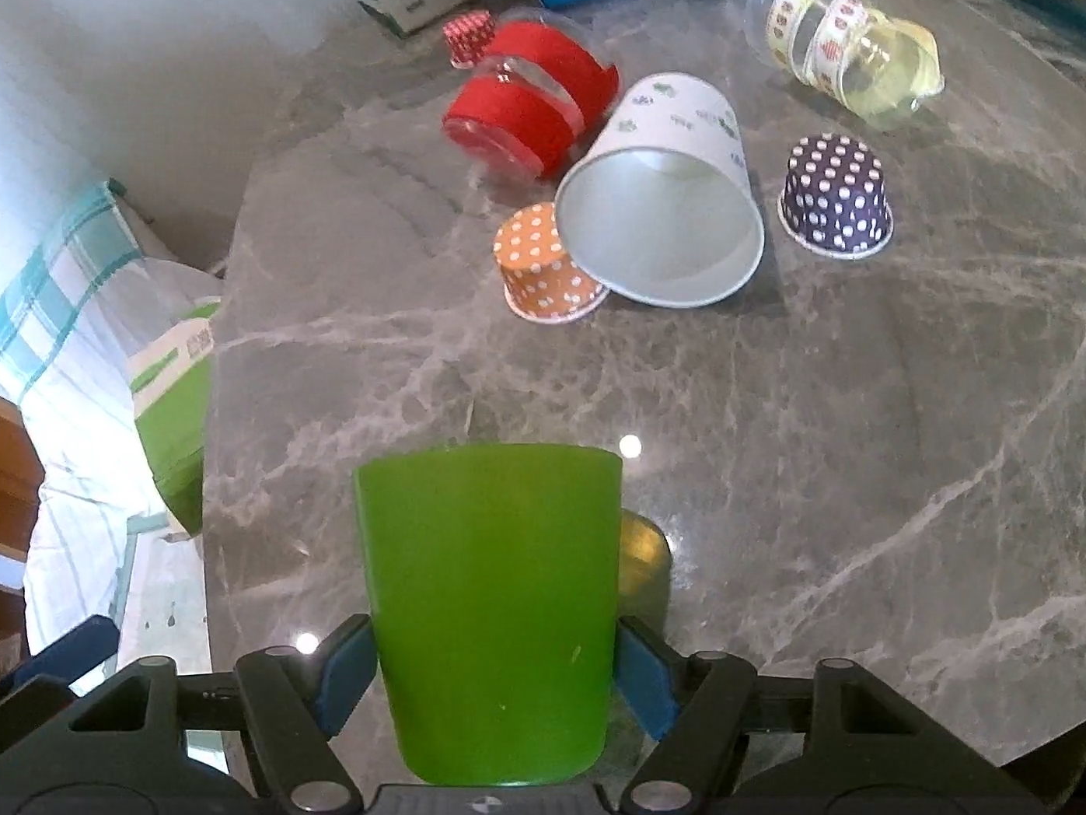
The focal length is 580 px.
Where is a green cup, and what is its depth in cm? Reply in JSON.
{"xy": [490, 547], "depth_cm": 10.8}
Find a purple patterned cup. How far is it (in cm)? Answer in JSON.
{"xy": [836, 210], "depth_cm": 16.5}
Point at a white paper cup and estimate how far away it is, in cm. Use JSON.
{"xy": [658, 217], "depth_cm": 18.4}
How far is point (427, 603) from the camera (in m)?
0.112
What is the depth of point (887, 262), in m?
0.171
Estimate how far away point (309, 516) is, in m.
0.245
